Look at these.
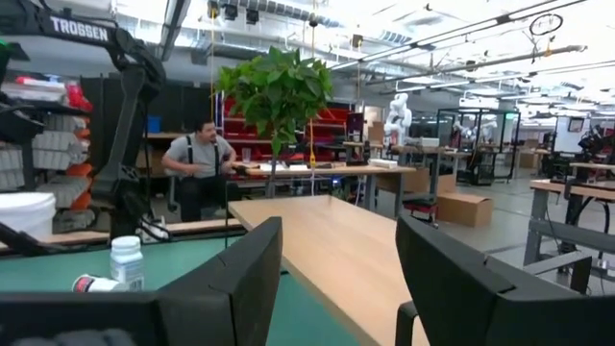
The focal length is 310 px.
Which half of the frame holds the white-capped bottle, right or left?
left
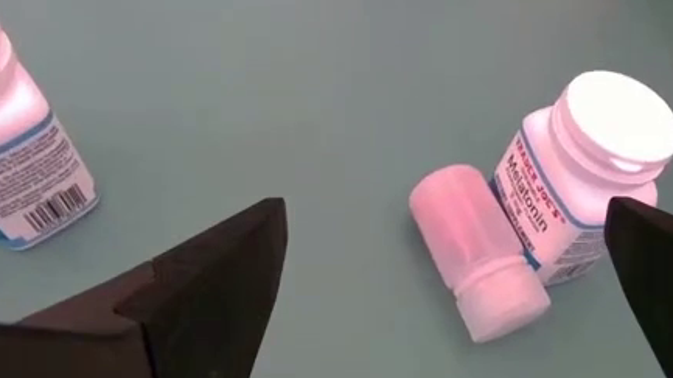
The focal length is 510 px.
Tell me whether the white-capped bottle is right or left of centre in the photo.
right
